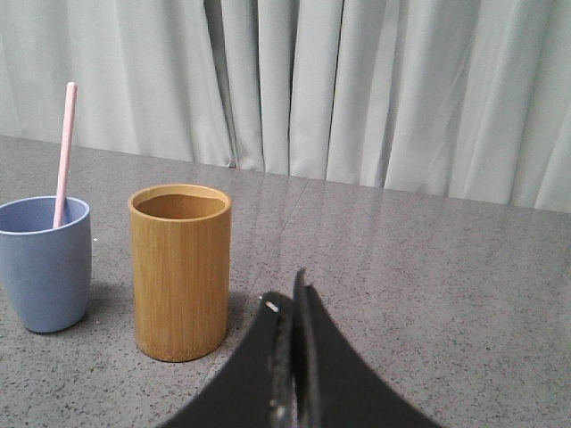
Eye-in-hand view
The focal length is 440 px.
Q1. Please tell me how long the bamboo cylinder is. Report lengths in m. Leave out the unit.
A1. 0.151

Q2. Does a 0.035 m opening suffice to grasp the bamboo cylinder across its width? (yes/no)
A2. No

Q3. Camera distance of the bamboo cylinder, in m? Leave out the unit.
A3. 0.338

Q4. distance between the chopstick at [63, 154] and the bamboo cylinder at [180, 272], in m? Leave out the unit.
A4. 0.152

